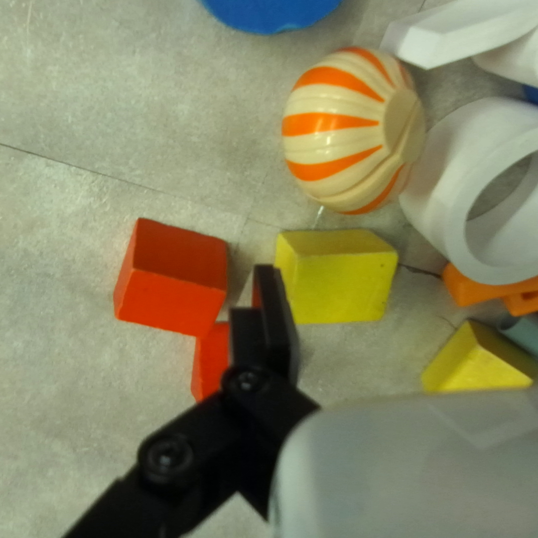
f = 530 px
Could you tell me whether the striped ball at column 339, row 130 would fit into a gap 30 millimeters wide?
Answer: No.
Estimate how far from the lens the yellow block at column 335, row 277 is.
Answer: The estimated depth of the yellow block at column 335, row 277 from the camera is 207 millimeters.
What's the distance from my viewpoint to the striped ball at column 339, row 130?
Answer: From the lens, the striped ball at column 339, row 130 is about 166 millimeters away.
